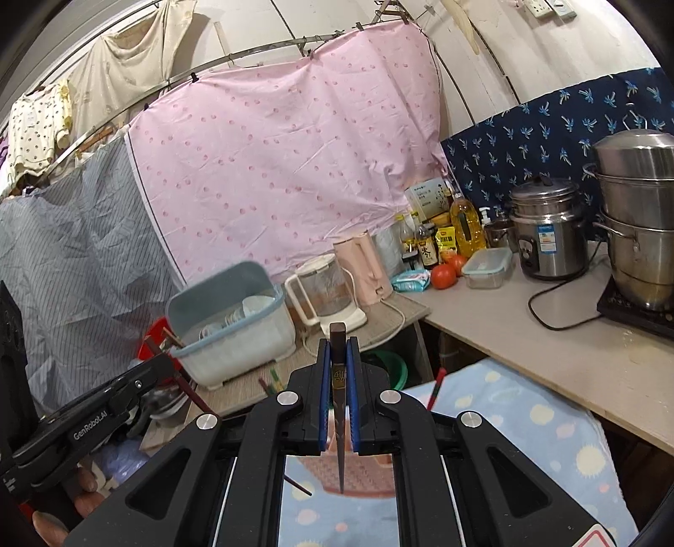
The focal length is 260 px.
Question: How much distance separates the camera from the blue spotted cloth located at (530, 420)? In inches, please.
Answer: The blue spotted cloth located at (530, 420) appears at a camera distance of 12.2 inches.

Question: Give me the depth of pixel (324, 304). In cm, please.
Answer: From where the picture was taken, pixel (324, 304) is about 82.1 centimetres away.

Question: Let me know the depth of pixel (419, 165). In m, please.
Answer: Pixel (419, 165) is at a depth of 1.096 metres.

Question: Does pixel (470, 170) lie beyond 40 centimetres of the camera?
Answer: Yes

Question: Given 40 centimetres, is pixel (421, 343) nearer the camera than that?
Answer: No

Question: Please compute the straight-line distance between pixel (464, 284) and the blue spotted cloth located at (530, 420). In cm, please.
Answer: Pixel (464, 284) and the blue spotted cloth located at (530, 420) sit about 55.7 centimetres from each other.

